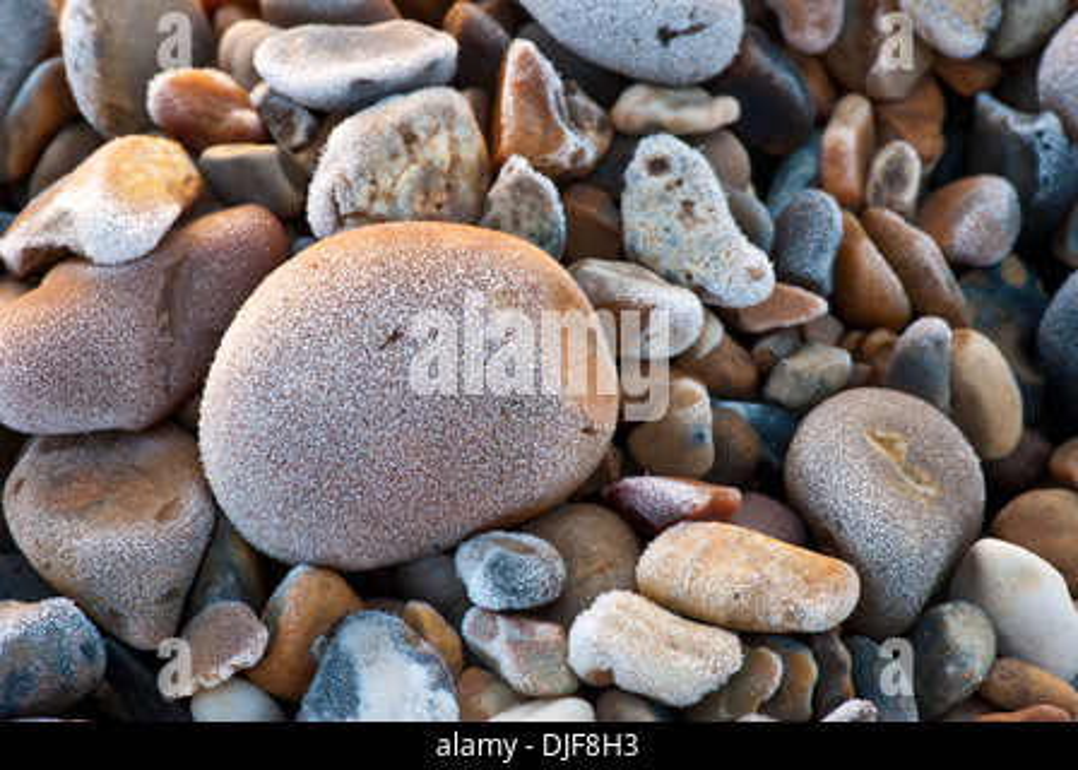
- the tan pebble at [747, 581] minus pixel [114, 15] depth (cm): -6.3
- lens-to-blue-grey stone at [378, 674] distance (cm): 34.0
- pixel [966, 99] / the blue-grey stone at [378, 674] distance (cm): 25.8
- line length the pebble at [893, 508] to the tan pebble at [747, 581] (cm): 4.7
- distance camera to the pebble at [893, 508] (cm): 36.9
